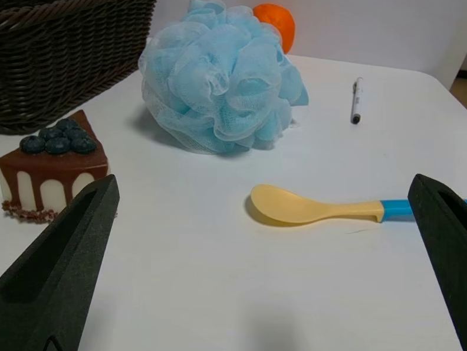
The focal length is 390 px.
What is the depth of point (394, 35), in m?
0.57
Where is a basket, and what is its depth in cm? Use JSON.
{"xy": [2, 65], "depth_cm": 28.8}
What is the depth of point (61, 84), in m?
0.35
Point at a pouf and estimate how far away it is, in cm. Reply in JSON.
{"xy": [221, 77], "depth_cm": 29.1}
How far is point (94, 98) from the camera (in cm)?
41.1
